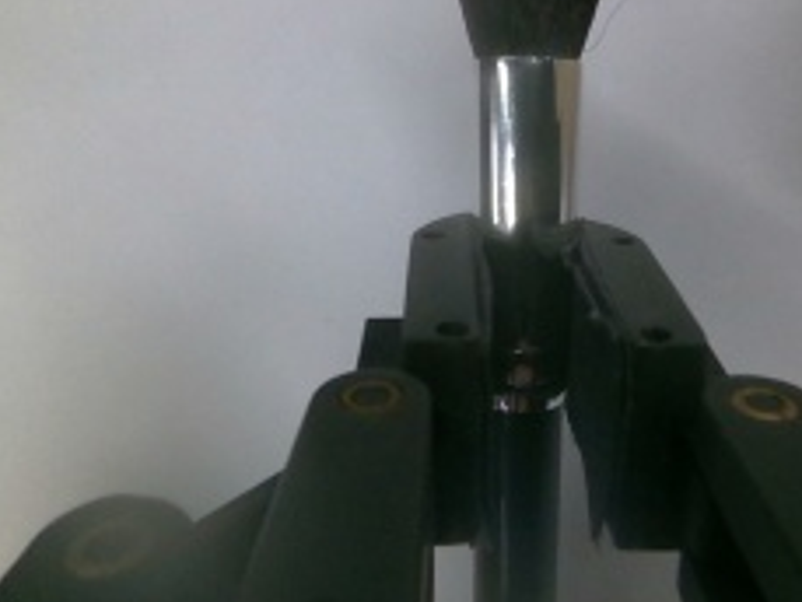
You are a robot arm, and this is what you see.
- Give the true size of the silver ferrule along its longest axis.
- From one end to the other, the silver ferrule is roughly 1.8 cm.
